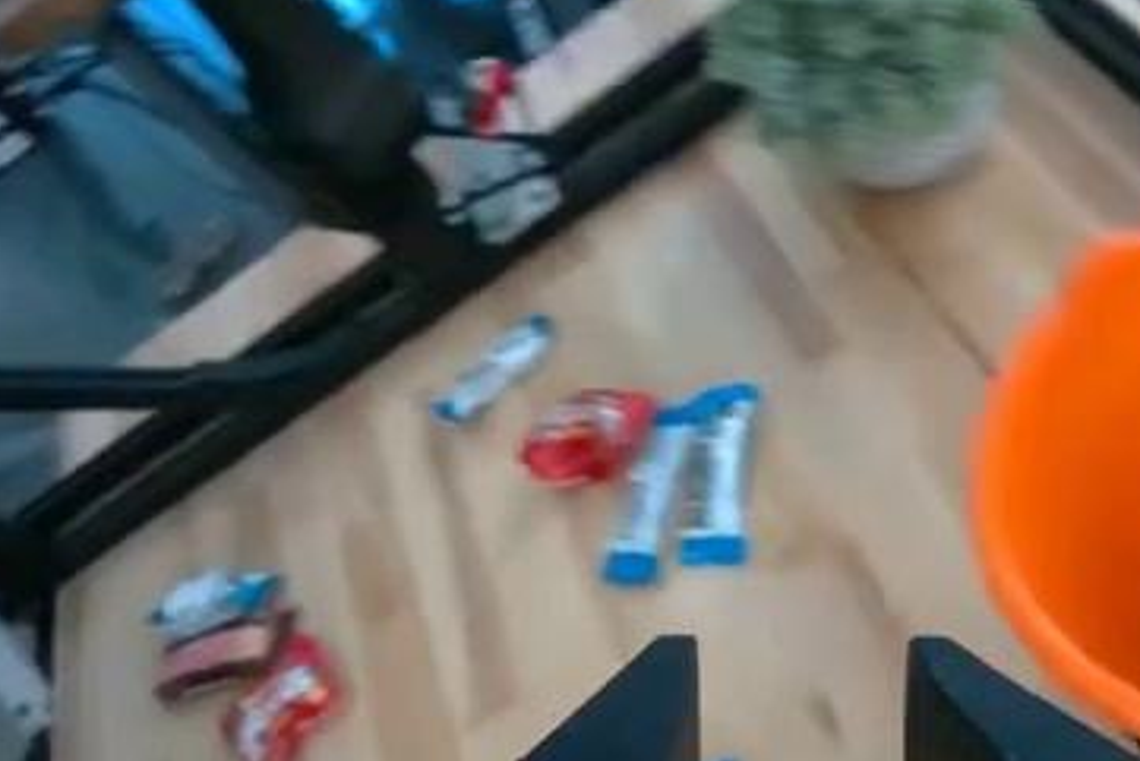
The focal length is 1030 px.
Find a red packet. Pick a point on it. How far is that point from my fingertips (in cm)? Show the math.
Where the fingertips would meet: at (827, 697), depth ≈ 10.9 cm
Red packet: at (273, 718), depth ≈ 53.7 cm
Ahead = object depth - fingertip depth = 53.7 - 10.9 = 42.8 cm
Right of the fingertips ≈ -24.9 cm
Down from the fingertips ≈ 8.5 cm
Total distance = √(ahead² + right² + down²) = √(42.8² + (-24.9)² + 8.5²) = 50.2 cm
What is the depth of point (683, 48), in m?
0.646
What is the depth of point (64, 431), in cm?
78.7
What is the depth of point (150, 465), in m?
0.706
